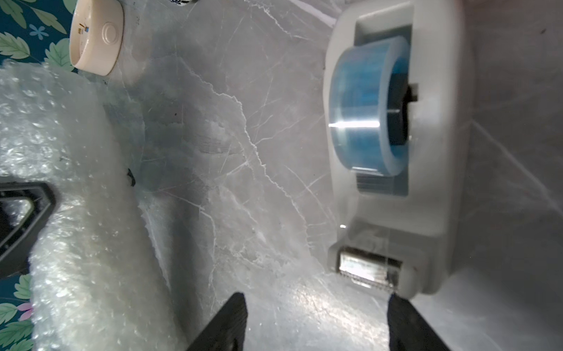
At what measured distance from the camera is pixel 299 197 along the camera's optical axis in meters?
0.170

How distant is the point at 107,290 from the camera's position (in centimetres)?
18.7

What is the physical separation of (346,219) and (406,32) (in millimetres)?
79

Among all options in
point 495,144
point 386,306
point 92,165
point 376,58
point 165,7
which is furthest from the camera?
point 165,7

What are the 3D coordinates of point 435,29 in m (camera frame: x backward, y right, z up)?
(-0.075, 0.053, 0.047)

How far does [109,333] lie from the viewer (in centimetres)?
18.4

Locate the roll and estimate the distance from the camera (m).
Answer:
(84, 240), 0.181 m

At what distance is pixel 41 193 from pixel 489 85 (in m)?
0.263

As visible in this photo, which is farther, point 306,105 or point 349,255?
point 306,105

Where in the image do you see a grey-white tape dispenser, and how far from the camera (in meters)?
(397, 142), 0.084 meters

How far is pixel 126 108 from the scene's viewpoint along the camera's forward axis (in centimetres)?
39.8

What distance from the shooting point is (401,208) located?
95 mm

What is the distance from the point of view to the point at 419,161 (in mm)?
83

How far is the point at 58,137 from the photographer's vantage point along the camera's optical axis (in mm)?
178

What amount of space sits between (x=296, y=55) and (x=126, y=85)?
0.346 metres

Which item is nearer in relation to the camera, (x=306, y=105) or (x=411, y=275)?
(x=411, y=275)

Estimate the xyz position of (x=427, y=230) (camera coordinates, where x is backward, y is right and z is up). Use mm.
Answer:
(-90, 60, -21)

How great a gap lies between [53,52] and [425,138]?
84.4cm

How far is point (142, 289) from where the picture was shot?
20.4cm
